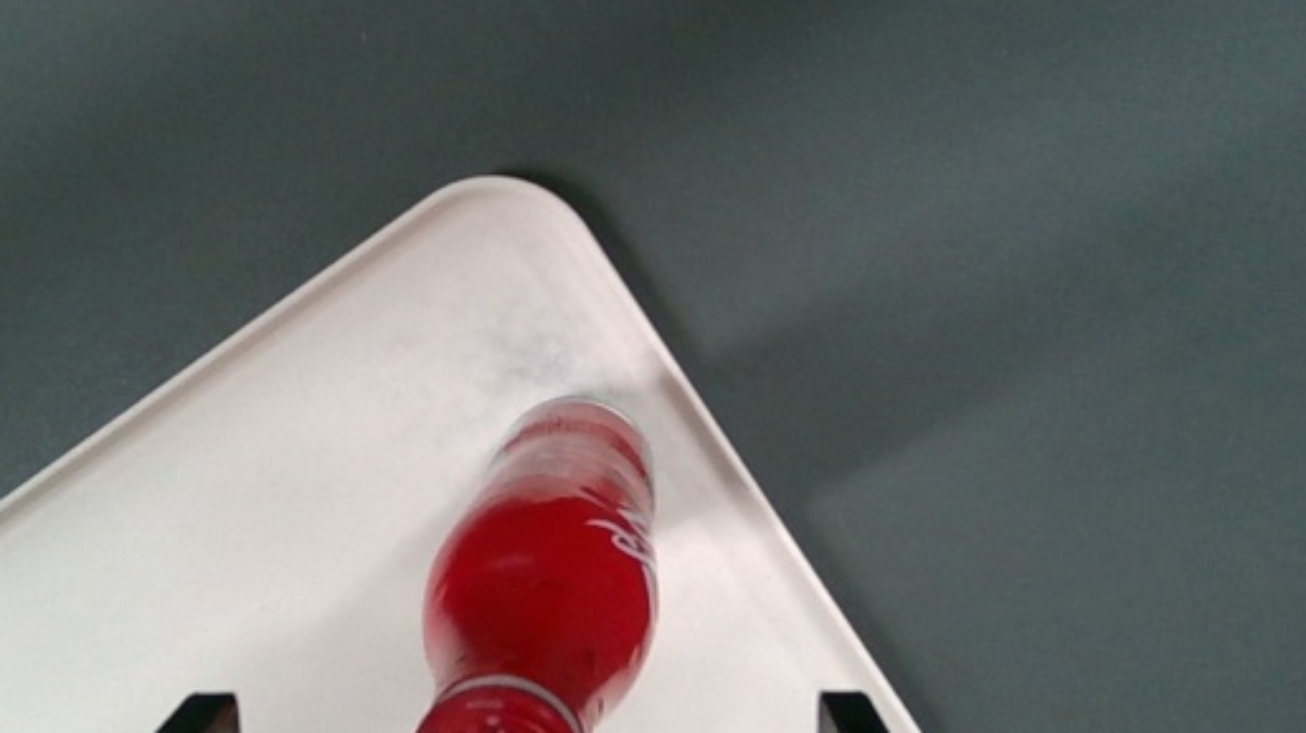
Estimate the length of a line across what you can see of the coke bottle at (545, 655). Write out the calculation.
True span: about 4.4 cm
Endpoints: (424, 635), (636, 671)
Apparent span = sqrt((636 - 424)^2 + (671 - 635)^2) = 215 px
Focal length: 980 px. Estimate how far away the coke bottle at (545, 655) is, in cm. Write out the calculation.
Distance from the camera = focal length * true span / apparent span = 980 * 4.4 / 215 = 20.1 cm
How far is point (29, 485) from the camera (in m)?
0.319
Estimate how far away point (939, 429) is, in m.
0.311
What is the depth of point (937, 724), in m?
0.329
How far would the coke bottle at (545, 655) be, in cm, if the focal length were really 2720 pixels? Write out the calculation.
Distance from the camera = focal length * true span / apparent span = 2720 * 4.4 / 215 = 55.7 cm
